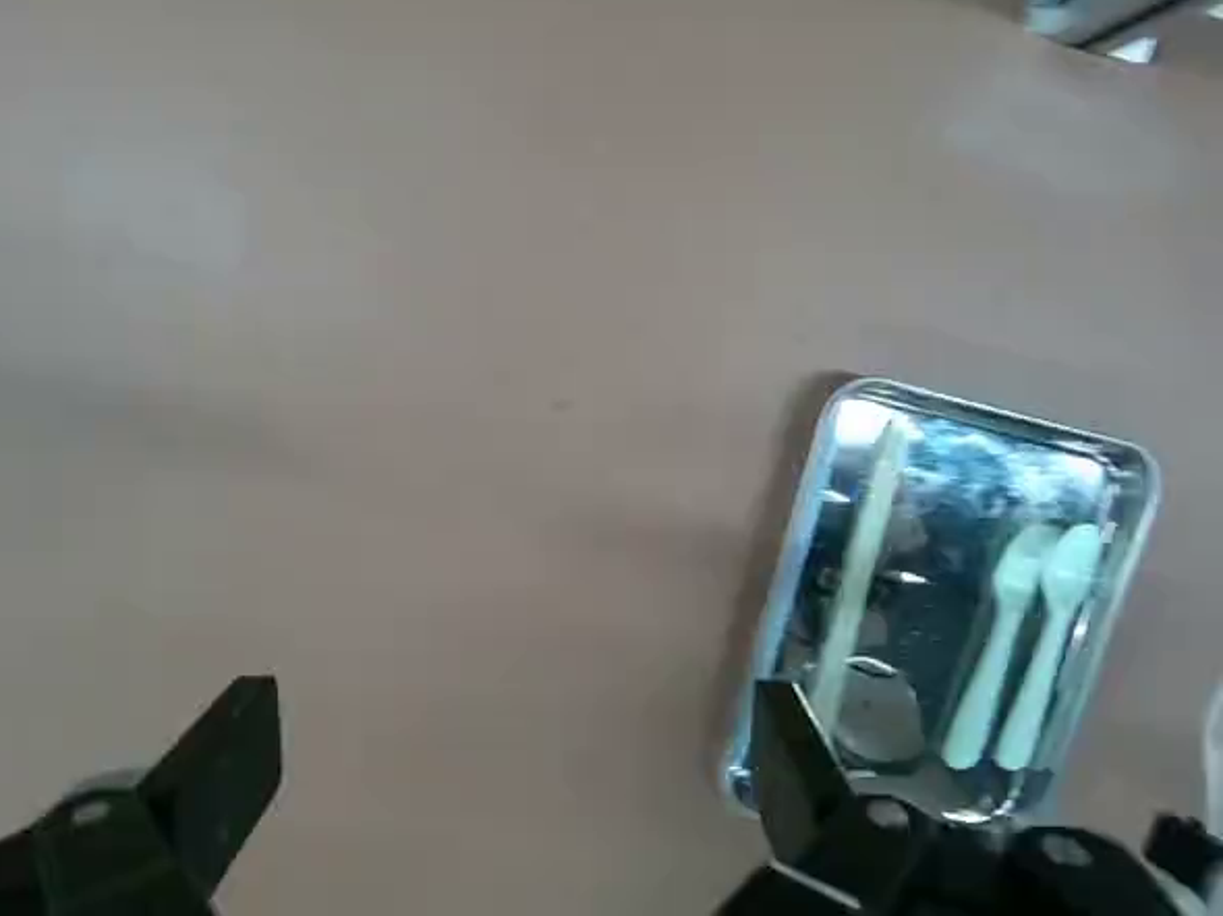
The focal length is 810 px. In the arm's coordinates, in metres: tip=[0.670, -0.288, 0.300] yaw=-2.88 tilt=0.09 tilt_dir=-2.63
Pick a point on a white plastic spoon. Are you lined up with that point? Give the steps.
White plastic spoon: pixel (1072, 562)
Spot straight below the gripper: (512, 464)
Gap right in the picture ≈ 0.330 m
Gap up in the picture ≈ -0.062 m
Picture right, in the arm's axes = (cos(yaw), sin(yaw)) = (cos(-2.88), sin(-2.88)) = (-0.966, -0.259)
Picture up, in the arm's axes = (-sin(yaw), cos(yaw)) = (0.259, -0.966)
Move = gap right · picture right + gap up · picture up = 0.330 · (-0.966, -0.259) + (-0.062) · (0.259, -0.966) = (-0.335, -0.026) m
New position = tip + move = (0.670, -0.288) + (-0.335, -0.026) = (0.335, -0.314) m
Length of the move = √((-0.335)² + (-0.026)²) = 0.336 m
Lined up (within 0.02 m)? 0.336 ≥ 0.02, so no
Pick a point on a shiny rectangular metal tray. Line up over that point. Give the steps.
Shiny rectangular metal tray: pixel (989, 471)
Spot straight below the gripper: (512, 464)
Gap right in the picture ≈ 0.279 m
Gap up in the picture ≈ -0.009 m
Picture right, in the arm's axes = (cos(yaw), sin(yaw)) = (cos(-2.88), sin(-2.88)) = (-0.966, -0.259)
Picture up, in the arm's axes = (-sin(yaw), cos(yaw)) = (0.259, -0.966)
Move = gap right · picture right + gap up · picture up = 0.279 · (-0.966, -0.259) + (-0.009) · (0.259, -0.966) = (-0.272, -0.064) m
New position = tip + move = (0.670, -0.288) + (-0.272, -0.064) = (0.398, -0.352) m
Length of the move = √((-0.272)² + (-0.064)²) = 0.279 m
Already lined up (within 0.02 m)? 0.279 ≥ 0.02, so no
